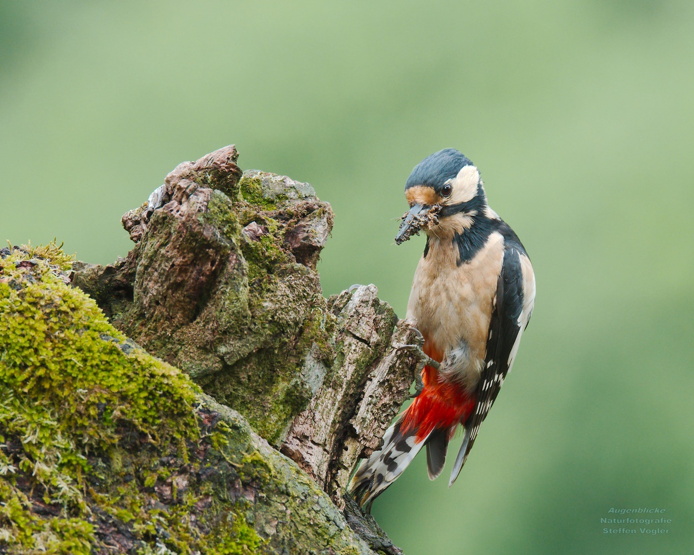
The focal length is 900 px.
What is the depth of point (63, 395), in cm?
29.9
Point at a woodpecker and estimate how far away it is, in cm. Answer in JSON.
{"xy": [454, 318], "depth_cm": 47.5}
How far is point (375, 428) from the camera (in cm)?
39.0
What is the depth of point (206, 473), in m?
0.308
